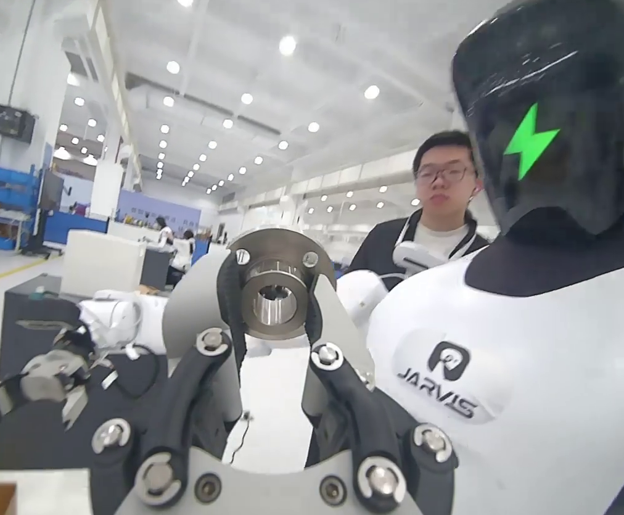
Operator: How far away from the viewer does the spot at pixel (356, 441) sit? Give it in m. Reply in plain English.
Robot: Approximately 0.07 m.
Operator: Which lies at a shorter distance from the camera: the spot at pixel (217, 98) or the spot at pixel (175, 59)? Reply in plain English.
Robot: Closer: the spot at pixel (175, 59)
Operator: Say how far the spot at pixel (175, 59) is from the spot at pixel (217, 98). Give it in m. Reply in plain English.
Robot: Around 1.29 m, point to point.
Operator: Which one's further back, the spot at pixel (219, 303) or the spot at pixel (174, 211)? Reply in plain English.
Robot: The spot at pixel (174, 211), it's more distant.
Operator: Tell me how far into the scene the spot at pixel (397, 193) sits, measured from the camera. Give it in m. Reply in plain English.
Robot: It's about 8.06 m away.
